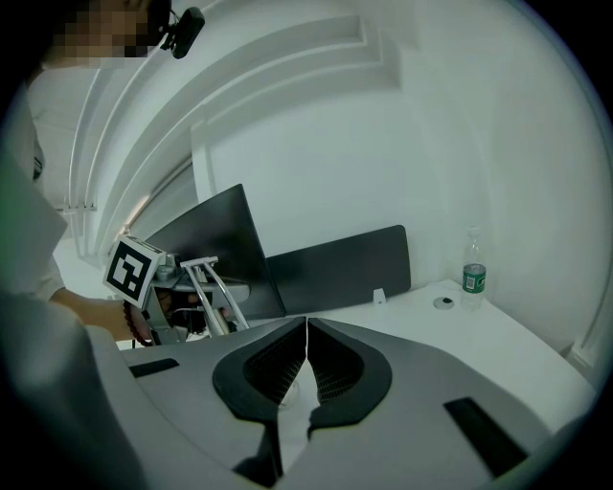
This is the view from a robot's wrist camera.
Pixel 213,187 sits 53.9 cm from the camera.
Depth comparison of pixel 434,319 and pixel 261,239: the farther is pixel 261,239.
From the camera's viewpoint, the closer of pixel 336,191 and pixel 288,340 is pixel 288,340.
Measured from the camera, pixel 425,146 is 38.6 cm away.
The vector from pixel 213,187 to pixel 261,239 has a length of 32.6 cm.
The estimated distance from pixel 288,340 to pixel 336,191 is 47.2 cm.
Pixel 255,170 sits 50.8 cm from the camera.
